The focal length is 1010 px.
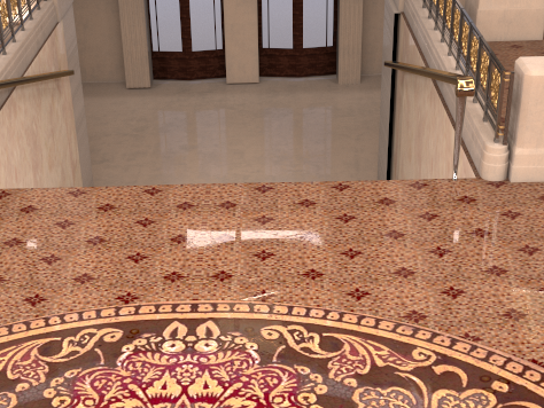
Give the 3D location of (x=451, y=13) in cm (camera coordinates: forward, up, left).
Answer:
(950, 169, -161)

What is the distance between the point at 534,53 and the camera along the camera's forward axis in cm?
1054

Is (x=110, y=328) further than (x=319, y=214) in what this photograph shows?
No

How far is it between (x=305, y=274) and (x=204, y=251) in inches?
29.0

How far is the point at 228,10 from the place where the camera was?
19.1 m

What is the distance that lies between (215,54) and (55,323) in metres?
14.4

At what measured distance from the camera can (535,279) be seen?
6.23m

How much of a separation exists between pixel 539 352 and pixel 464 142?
3.14 meters

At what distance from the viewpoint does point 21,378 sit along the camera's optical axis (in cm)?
532

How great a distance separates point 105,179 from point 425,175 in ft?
22.2

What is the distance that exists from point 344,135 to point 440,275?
10.9 metres

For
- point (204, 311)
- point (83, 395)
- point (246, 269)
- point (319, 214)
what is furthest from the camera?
point (319, 214)

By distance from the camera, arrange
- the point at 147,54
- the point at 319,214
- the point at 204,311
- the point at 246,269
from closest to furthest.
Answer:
the point at 204,311
the point at 246,269
the point at 319,214
the point at 147,54

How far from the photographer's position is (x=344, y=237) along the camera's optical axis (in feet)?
22.3

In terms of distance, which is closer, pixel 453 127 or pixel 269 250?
pixel 269 250

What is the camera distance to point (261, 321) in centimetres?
583

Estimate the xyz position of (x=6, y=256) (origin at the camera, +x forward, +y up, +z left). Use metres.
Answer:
(6.64, -0.34, 1.76)

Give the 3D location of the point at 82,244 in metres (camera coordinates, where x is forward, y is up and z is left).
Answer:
(6.78, -0.27, 1.28)

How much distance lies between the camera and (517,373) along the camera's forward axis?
5.30 meters

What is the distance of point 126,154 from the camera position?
651 inches

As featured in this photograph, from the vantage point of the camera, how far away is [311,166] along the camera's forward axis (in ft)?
52.1

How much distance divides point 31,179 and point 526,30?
5.33 metres
